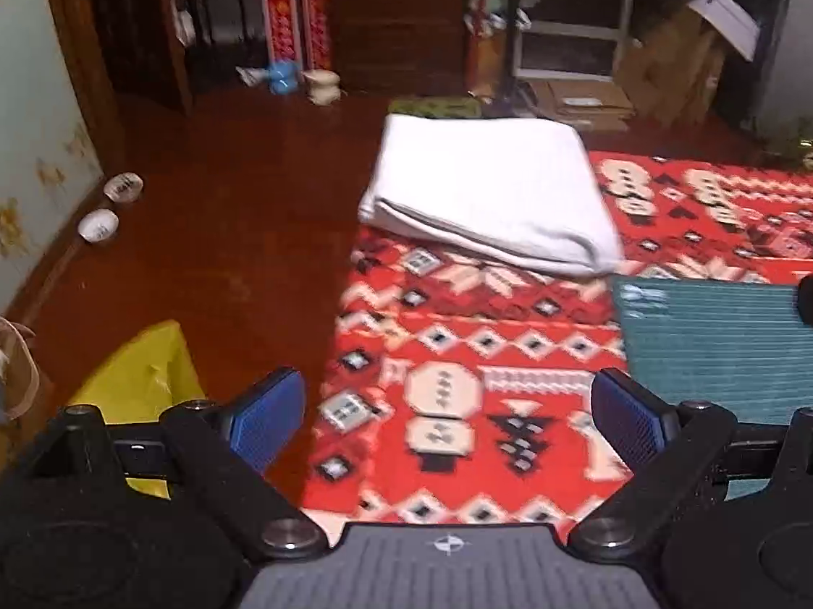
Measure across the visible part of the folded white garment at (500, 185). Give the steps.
True size ≈ 27.6 cm
Edges: (379, 152), (610, 215)
Apparent size = sqrt((610 - 379)^2 + (215 - 152)^2) = 239 px
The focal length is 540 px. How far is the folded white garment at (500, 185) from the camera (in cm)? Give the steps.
Depth = focal length * true size / apparent size = 540 * 27.6 / 239 = 62.4 cm
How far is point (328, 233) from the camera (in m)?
1.359
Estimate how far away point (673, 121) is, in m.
1.857
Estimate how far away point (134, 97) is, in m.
2.019
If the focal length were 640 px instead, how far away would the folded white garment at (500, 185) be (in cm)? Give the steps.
Depth = focal length * true size / apparent size = 640 * 27.6 / 239 = 73.9 cm
